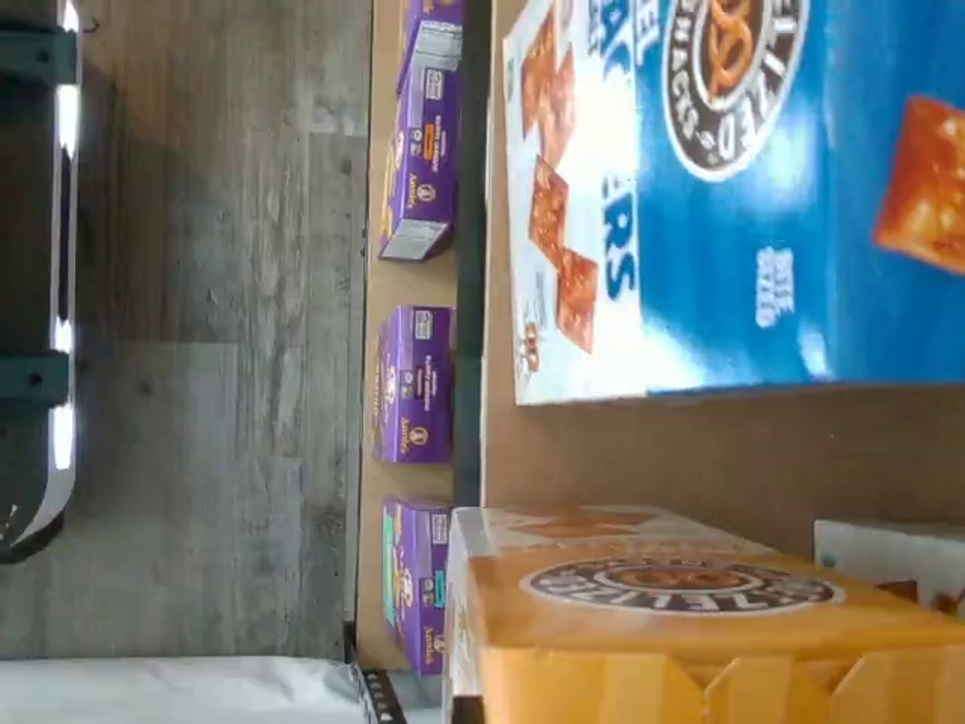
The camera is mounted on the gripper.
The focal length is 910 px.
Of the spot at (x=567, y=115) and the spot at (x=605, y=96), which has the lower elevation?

The spot at (x=567, y=115)

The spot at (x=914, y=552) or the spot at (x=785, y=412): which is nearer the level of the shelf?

The spot at (x=785, y=412)

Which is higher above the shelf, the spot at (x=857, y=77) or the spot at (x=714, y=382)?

The spot at (x=857, y=77)

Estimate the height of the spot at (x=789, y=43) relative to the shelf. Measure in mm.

199 millimeters

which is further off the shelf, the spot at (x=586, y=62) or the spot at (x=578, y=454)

The spot at (x=586, y=62)

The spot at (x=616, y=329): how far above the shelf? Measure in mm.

117 millimeters

